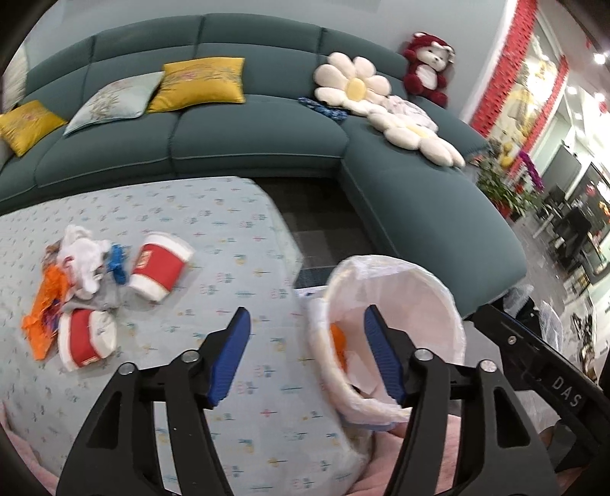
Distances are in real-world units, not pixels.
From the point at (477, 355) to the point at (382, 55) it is 175.5 centimetres.
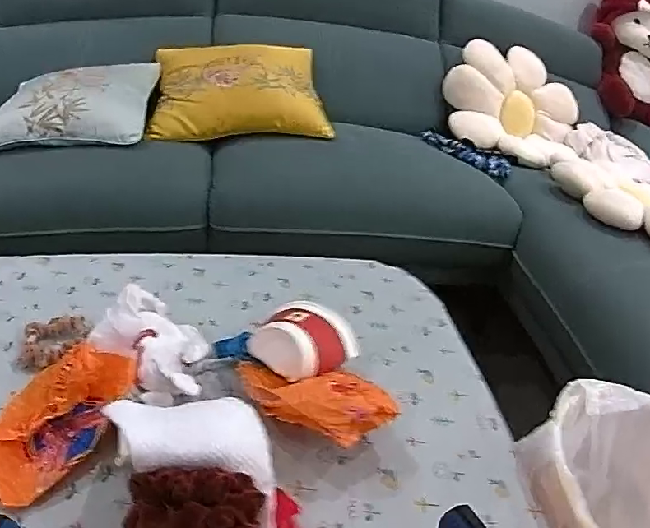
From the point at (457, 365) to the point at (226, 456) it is 28.4 centimetres.
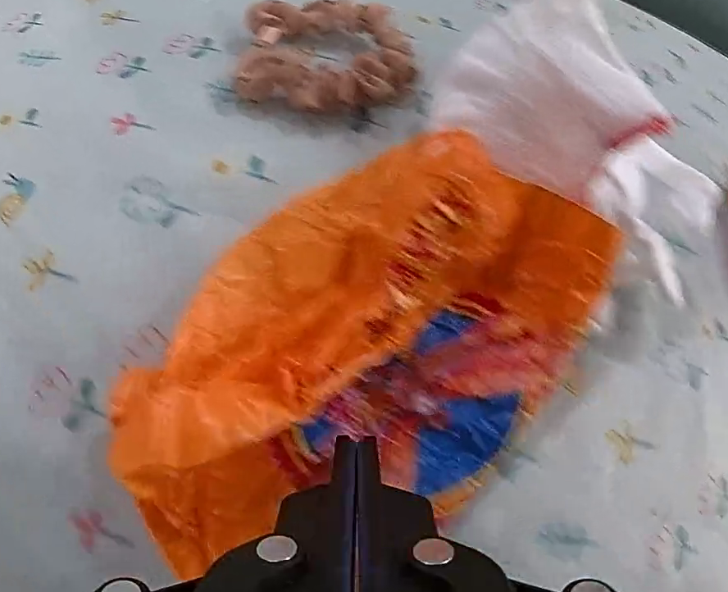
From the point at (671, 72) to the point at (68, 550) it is 38.9 centimetres.
